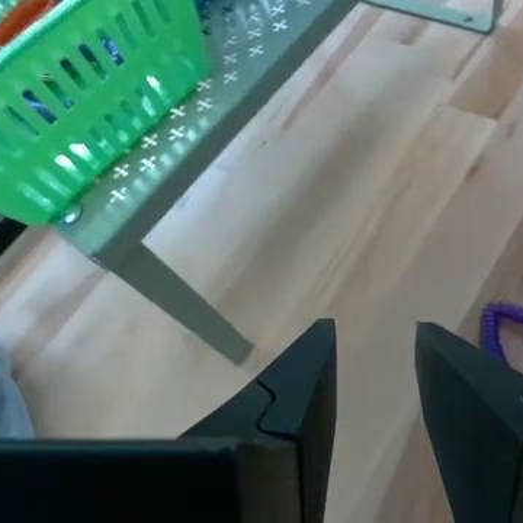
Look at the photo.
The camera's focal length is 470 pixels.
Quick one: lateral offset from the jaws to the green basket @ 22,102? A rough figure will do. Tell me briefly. 100 millimeters left, roughly.
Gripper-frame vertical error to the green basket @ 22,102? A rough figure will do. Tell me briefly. I'd say 54 millimeters up.
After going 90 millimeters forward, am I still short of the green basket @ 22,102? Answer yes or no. no
